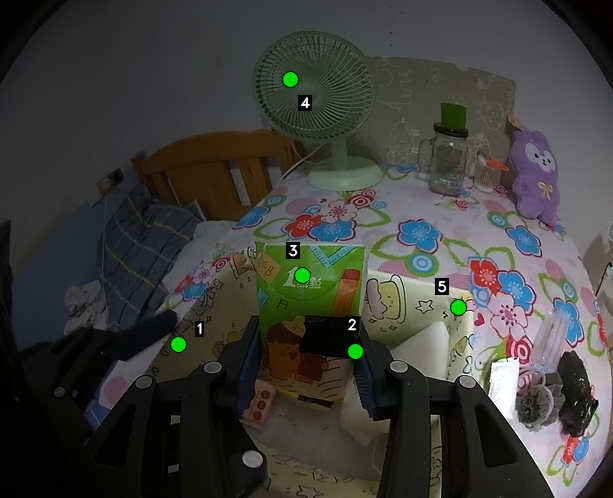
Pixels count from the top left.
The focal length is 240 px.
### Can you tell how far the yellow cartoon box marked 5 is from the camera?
5.4 inches

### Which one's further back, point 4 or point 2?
point 4

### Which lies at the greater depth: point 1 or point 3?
point 1

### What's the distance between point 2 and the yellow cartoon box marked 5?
3.8 inches

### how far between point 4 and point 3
14.1 inches

